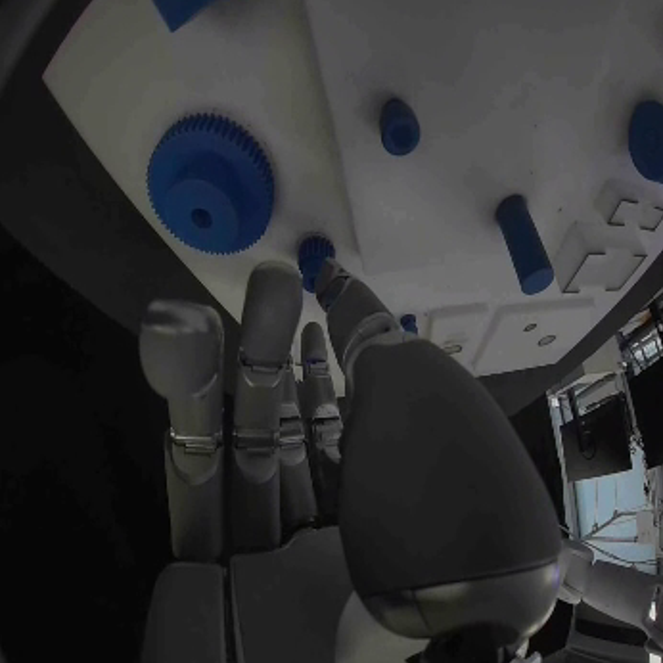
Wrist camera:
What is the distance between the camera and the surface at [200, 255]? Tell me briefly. Estimated at 15.1 centimetres.
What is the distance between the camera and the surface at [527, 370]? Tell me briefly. Estimated at 32.4 centimetres.
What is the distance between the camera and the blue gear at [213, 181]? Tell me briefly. Estimated at 9.5 centimetres.
